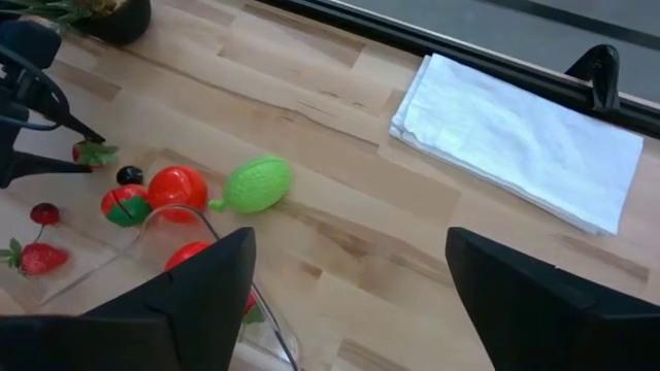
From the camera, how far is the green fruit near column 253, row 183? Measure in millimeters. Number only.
312
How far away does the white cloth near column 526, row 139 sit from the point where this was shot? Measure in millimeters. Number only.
350
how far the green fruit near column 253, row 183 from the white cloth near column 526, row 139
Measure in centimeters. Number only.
28.4
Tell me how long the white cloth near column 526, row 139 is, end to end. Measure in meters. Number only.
0.240
